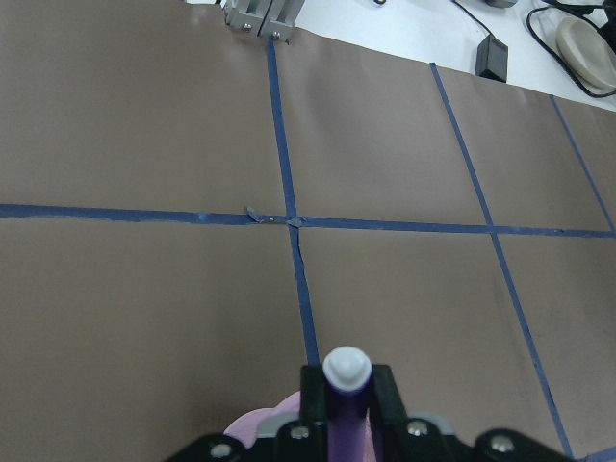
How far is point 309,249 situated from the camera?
1.249 ft

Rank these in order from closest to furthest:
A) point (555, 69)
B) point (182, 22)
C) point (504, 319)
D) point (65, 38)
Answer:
1. point (65, 38)
2. point (182, 22)
3. point (504, 319)
4. point (555, 69)

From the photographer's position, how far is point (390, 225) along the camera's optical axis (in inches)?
16.88

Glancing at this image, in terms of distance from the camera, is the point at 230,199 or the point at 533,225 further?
the point at 533,225

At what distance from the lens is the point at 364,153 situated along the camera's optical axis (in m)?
0.450

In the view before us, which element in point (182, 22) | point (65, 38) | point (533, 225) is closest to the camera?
point (65, 38)

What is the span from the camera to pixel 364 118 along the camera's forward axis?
46.9cm

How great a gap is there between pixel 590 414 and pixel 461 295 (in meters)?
0.182

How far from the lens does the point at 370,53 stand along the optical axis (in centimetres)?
51.5

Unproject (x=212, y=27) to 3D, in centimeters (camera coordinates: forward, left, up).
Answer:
(42.7, 9.8, 19.3)

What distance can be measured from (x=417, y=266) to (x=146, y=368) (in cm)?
25.0

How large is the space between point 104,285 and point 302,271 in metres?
0.148

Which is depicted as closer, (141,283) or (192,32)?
(141,283)

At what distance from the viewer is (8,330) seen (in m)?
0.269

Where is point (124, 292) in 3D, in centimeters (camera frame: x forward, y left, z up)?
(30.5, 13.0, -4.2)

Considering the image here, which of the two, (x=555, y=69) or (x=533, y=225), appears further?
(x=555, y=69)

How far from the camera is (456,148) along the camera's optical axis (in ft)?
1.692

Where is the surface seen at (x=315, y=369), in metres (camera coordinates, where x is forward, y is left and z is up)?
(0.152, 0.000, -0.047)

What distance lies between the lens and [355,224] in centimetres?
41.2

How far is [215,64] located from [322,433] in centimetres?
37.1

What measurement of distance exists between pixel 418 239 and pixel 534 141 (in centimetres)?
27.4

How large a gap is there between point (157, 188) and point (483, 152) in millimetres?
378

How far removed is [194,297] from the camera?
32.4 centimetres
